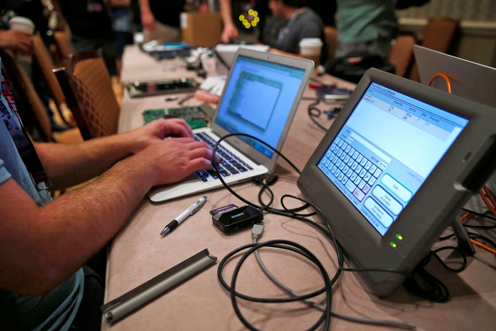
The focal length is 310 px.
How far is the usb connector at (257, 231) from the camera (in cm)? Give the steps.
Edges: (259, 222), (255, 242)
Actual span across the view ≈ 3.9 cm
Apparent span = √((259 − 255)² + (242 − 222)²) = 20 px
Distance from the camera = focal length × actual span / apparent span = 310 × 3.9 / 20 = 60.5 cm
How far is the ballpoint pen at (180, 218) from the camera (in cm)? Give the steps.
Edges: (160, 235), (207, 197)
Actual span across the view ≈ 12.5 cm
Apparent span = √((207 − 160)² + (235 − 197)²) = 60 px
Distance from the camera = focal length × actual span / apparent span = 310 × 12.5 / 60 = 64.6 cm
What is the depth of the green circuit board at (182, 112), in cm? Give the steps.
Edges: (143, 119), (205, 116)
Actual span across the view ≈ 24.9 cm
Apparent span = √((205 − 143)² + (119 − 116)²) = 62 px
Distance from the camera = focal length × actual span / apparent span = 310 × 24.9 / 62 = 124.5 cm
